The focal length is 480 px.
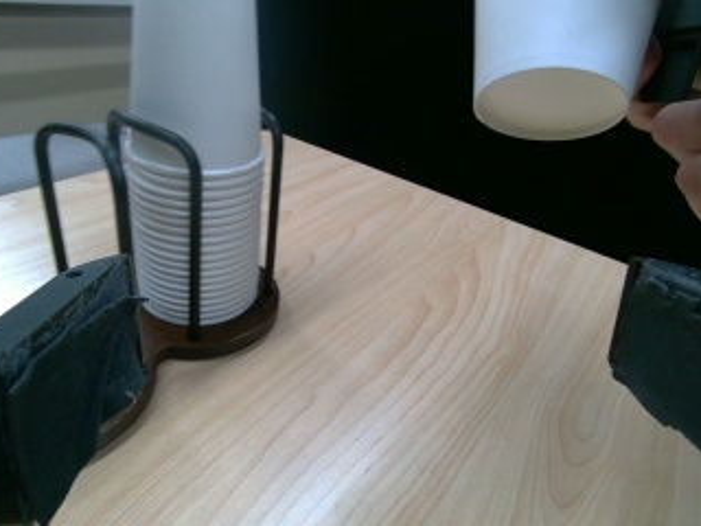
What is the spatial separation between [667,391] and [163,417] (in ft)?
0.736

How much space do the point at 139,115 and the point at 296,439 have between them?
17.9 cm

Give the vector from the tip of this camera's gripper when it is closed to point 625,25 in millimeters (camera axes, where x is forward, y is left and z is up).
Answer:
(46, -86, 86)

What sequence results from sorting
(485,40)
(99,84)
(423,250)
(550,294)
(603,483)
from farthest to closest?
(99,84), (423,250), (550,294), (603,483), (485,40)

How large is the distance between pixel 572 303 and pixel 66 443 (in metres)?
0.394

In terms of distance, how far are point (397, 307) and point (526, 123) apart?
18.5cm

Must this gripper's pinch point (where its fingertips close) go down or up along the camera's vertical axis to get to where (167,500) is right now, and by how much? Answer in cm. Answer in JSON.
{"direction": "down", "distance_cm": 9.7}

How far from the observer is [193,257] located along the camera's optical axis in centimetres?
24.5

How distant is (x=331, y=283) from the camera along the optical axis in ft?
1.192

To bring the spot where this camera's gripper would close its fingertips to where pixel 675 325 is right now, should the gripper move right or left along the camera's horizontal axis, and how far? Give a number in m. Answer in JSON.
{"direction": "right", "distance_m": 0.049}

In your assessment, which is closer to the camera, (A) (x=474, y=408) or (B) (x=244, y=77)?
(B) (x=244, y=77)

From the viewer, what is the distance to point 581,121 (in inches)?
7.30

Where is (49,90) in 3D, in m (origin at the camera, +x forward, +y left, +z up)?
(1.340, 0.883, 0.504)

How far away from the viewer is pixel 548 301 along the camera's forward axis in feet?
1.282

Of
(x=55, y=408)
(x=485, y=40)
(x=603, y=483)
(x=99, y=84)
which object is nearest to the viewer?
(x=55, y=408)

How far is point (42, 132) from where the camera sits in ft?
0.711

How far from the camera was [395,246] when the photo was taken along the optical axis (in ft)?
1.410

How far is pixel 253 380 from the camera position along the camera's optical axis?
0.887 feet

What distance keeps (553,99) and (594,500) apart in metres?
0.193

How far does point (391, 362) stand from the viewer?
0.984 feet

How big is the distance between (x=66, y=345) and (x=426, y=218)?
1.461 feet

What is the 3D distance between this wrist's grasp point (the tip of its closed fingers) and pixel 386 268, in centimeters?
28.3

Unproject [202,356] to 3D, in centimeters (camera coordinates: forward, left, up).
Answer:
(27.5, 8.7, -5.5)

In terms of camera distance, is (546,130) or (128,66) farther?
(128,66)

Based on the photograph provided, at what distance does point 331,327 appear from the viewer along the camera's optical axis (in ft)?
1.049

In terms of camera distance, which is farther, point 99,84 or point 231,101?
point 99,84

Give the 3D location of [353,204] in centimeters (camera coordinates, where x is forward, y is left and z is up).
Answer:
(49.2, -0.3, 6.0)
